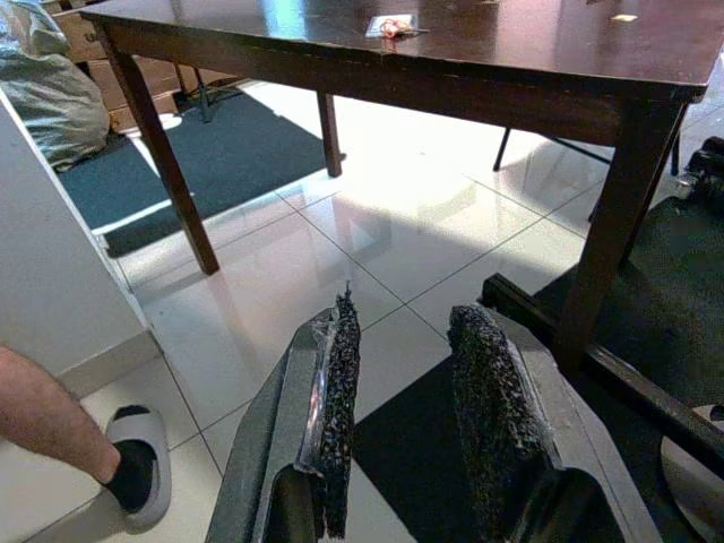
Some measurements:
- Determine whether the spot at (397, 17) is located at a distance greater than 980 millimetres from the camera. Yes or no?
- No
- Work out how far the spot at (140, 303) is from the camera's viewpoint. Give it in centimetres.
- 117.1 centimetres
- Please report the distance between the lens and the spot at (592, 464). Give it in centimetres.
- 6.5 centimetres
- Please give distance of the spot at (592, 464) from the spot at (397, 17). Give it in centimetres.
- 67.4 centimetres
